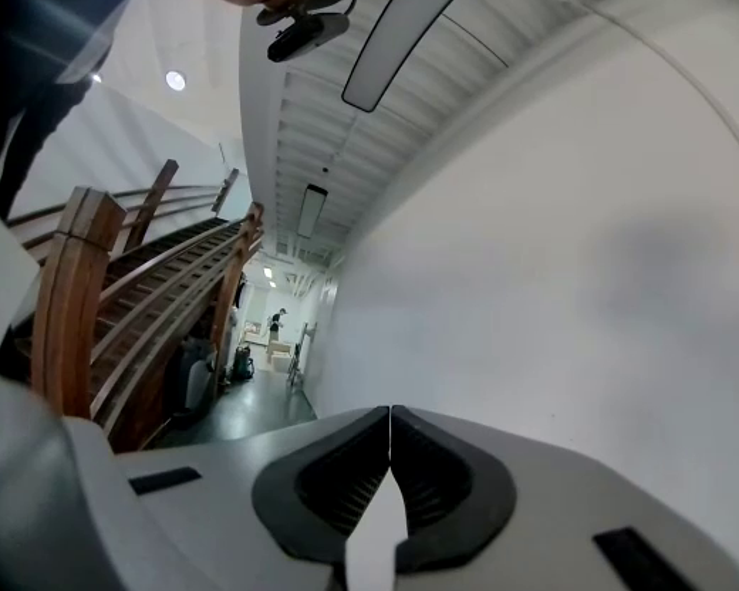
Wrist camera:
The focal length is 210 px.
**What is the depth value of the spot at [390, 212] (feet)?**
about 5.6 feet

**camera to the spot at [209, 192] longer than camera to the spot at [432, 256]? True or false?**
true

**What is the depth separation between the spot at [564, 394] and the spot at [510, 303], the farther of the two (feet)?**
about 0.7 feet

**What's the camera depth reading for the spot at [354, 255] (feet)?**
about 8.0 feet

